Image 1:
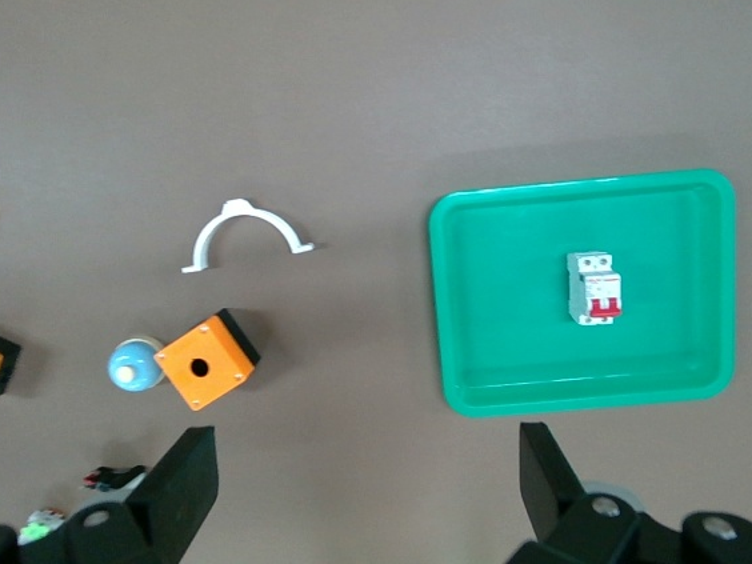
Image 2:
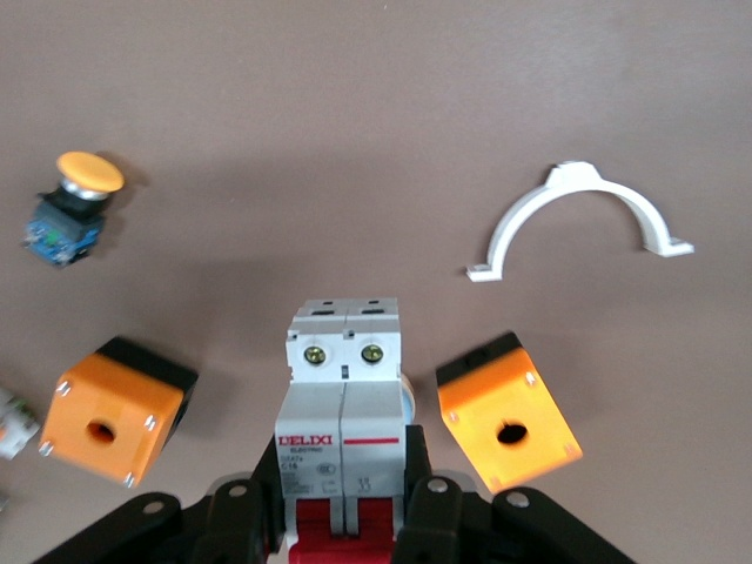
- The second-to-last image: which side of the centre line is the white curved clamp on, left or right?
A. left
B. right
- A. left
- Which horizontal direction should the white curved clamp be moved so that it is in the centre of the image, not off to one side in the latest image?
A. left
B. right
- A. left
